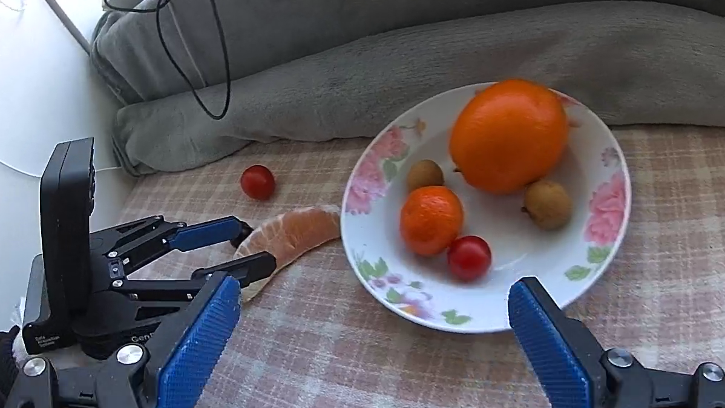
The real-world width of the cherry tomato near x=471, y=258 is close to 2.4cm.
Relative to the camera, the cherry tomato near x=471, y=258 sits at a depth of 19.5cm.
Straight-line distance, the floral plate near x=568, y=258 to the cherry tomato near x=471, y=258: 5.4cm.
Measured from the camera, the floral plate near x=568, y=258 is 17.4cm away.
